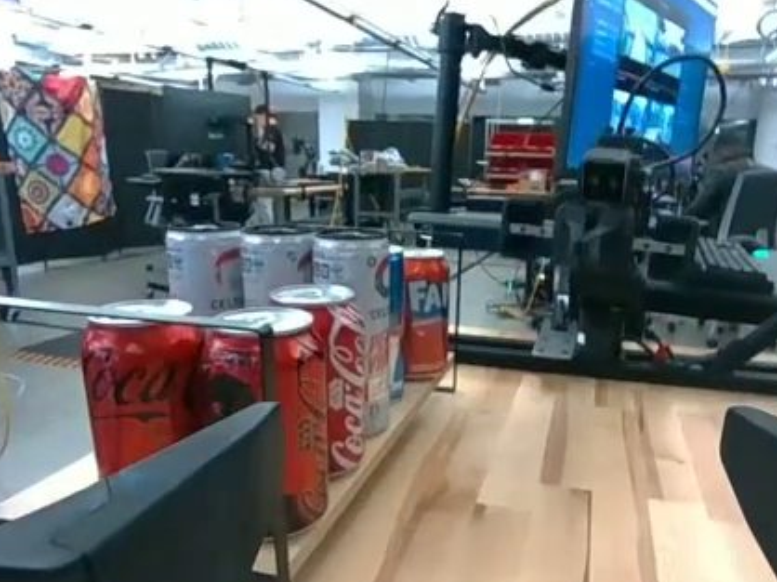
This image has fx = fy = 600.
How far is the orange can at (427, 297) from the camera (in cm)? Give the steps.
Physical size ≈ 12.5 cm
Edge pixels: (427, 250), (427, 378)
Size in the image = 378 - 250 = 128 px
Distance = focal length · physical size / size in the image = 600 · 12.5 / 128 = 58.6 cm
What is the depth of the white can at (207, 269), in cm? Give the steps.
Physical size ≈ 5.3 cm
Edge pixels: (167, 272), (240, 268)
Size in the image = √((240 - 167)² + (272 - 268)²) = 73 px
Distance = focal length · physical size / size in the image = 600 · 5.3 / 73 = 43.6 cm
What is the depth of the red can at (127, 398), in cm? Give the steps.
Physical size ≈ 5.3 cm
Edge pixels: (86, 396), (188, 401)
Size in the image = √((188 - 86)² + (401 - 396)²) = 102 px
Distance = focal length · physical size / size in the image = 600 · 5.3 / 102 = 31.2 cm
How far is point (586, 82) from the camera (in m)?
1.015
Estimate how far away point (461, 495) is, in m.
0.479
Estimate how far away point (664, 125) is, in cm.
134.7
